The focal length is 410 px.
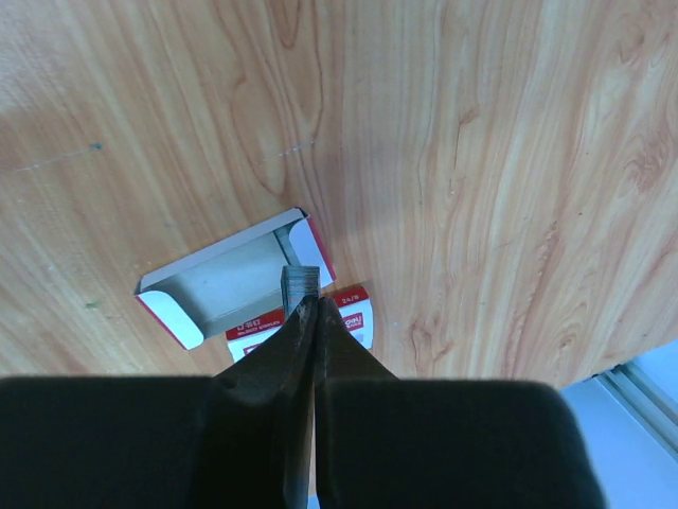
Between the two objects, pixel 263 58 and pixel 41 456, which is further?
pixel 263 58

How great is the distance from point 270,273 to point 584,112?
15.6 cm

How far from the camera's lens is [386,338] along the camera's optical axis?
0.787ft

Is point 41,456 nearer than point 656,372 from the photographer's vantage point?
Yes

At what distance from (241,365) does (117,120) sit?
0.087 meters

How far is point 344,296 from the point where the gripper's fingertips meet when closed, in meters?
0.050

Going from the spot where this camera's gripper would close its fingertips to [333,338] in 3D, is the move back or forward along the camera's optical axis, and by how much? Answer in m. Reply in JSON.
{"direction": "back", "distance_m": 0.048}

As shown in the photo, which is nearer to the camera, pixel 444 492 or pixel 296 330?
pixel 444 492

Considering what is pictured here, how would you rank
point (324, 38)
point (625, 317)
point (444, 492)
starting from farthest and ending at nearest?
point (625, 317), point (324, 38), point (444, 492)

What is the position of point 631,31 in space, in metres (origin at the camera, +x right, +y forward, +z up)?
(0.119, 0.165, 0.089)

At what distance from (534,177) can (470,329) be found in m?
0.109

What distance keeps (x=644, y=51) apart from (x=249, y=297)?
198 mm

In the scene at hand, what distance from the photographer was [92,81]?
11.5 centimetres

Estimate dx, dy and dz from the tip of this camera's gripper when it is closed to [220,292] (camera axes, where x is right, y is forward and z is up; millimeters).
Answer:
(-41, 20, 3)

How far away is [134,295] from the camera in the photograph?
0.163 m

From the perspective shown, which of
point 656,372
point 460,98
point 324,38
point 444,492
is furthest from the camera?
point 656,372

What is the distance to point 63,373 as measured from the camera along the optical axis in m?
0.176

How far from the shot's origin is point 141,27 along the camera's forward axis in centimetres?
11.1

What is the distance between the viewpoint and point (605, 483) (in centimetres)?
40.2

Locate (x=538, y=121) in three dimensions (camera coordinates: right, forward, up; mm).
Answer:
(88, 177, 56)

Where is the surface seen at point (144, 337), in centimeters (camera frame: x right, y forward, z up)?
(-8.4, 17.9, -3.8)

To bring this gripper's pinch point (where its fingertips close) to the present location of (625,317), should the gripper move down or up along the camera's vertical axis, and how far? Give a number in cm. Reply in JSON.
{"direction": "down", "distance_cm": 3.4}

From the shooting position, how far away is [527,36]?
15.1 cm

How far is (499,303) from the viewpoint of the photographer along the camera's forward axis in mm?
258

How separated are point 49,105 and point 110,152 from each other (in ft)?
0.064

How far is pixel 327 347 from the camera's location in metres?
0.095

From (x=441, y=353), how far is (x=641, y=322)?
0.211m
